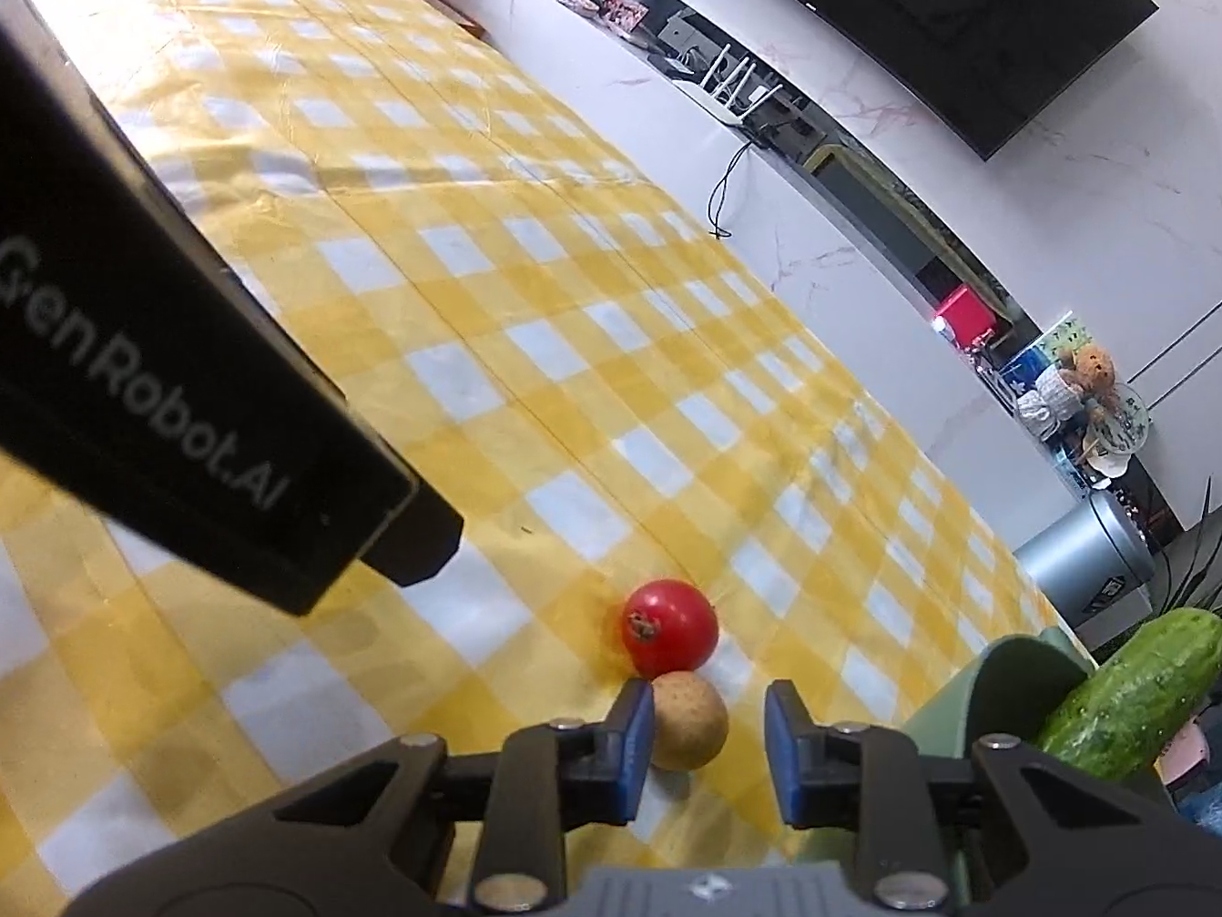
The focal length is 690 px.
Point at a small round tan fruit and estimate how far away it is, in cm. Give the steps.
Pixel: (688, 719)
Edge pixels: (690, 672), (691, 770)
Span in pixels = √((691 - 690)² + (770 - 672)²) = 98 px
Physical span ≈ 2.6 cm
Distance from the camera = focal length · physical span / span in pixels = 690 · 2.6 / 98 = 18.3 cm
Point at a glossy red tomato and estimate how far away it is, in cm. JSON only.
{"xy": [671, 628], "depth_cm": 18.7}
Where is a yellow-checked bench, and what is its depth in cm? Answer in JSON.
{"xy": [540, 357], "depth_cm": 25.4}
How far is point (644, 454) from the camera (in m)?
0.263
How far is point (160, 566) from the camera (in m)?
0.114
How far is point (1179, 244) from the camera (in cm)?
138.1
